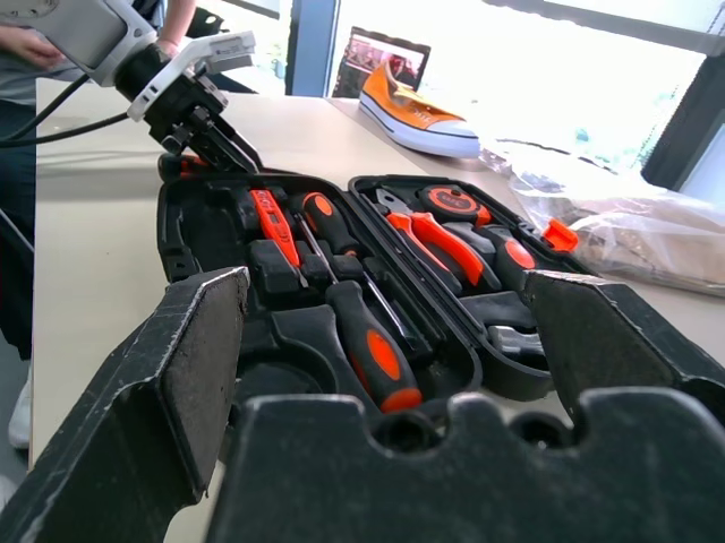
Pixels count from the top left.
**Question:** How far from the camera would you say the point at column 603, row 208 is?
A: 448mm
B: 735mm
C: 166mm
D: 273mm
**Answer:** A

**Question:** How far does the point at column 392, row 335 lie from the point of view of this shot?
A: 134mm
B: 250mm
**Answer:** B

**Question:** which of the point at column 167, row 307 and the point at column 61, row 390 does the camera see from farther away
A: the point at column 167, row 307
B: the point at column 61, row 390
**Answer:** B

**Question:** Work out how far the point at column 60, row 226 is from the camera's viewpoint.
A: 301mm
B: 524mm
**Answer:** A

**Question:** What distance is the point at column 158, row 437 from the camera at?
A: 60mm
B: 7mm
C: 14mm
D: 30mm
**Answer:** A

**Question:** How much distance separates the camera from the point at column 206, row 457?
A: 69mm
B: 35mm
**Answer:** A

